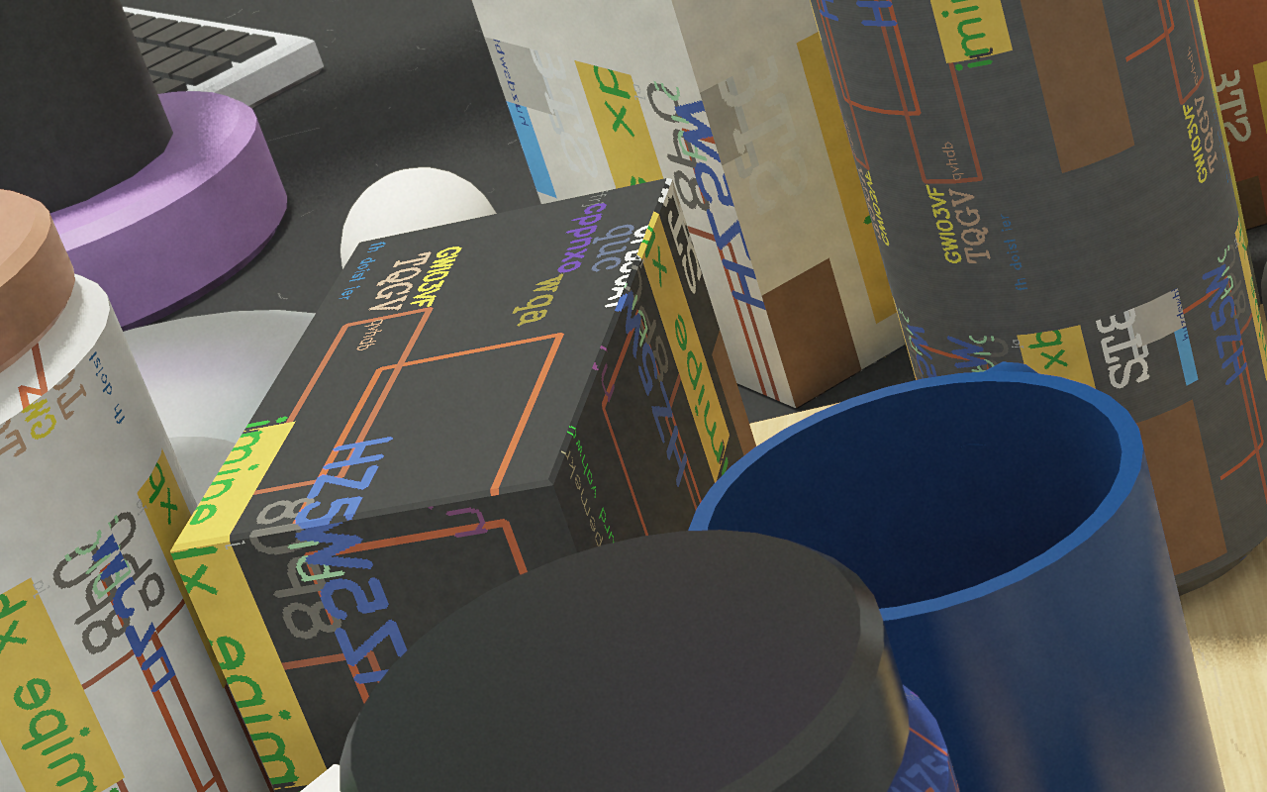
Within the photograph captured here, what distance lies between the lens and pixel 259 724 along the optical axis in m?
0.451

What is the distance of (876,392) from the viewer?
396 millimetres

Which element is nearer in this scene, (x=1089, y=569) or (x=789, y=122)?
(x=1089, y=569)

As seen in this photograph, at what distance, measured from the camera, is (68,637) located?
1.398 feet

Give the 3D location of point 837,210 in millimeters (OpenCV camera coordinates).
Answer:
(45, -41, 567)

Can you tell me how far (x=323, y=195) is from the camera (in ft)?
2.613

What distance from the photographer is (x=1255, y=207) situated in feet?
1.917

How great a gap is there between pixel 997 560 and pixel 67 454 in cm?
15.3

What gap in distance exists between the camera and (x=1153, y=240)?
0.429 meters

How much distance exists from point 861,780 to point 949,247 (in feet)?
0.613

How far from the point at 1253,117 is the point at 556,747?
14.00 inches

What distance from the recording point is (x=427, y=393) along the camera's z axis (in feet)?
1.509

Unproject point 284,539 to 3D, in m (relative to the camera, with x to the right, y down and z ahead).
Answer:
(-0.059, 0.024, 0.430)

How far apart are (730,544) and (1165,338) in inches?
6.54

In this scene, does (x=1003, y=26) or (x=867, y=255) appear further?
(x=867, y=255)

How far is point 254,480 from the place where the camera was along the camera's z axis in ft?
1.473

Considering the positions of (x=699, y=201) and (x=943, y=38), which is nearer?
(x=943, y=38)
